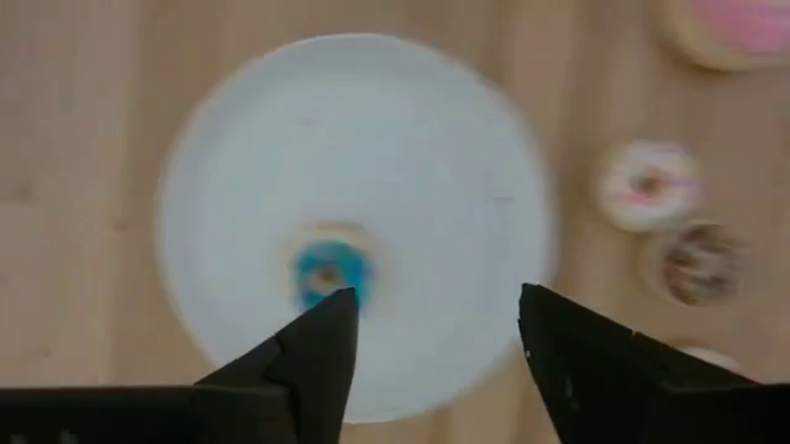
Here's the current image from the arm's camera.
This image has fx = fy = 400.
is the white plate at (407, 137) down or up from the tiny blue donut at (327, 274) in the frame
up

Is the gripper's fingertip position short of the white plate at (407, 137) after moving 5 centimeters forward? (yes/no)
yes

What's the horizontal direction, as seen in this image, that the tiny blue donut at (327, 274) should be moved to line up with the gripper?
right

